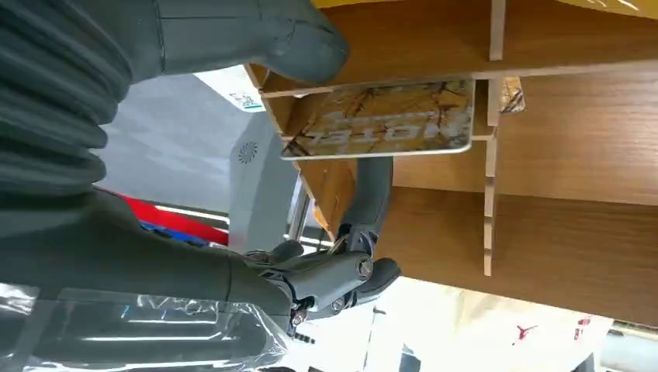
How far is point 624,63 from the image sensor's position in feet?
0.285

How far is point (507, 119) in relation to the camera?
0.164 metres

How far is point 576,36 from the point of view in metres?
0.096

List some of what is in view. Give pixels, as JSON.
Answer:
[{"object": "gold patterned card", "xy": [389, 119]}]

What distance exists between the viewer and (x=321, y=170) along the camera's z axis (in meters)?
0.204

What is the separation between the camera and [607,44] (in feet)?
0.299
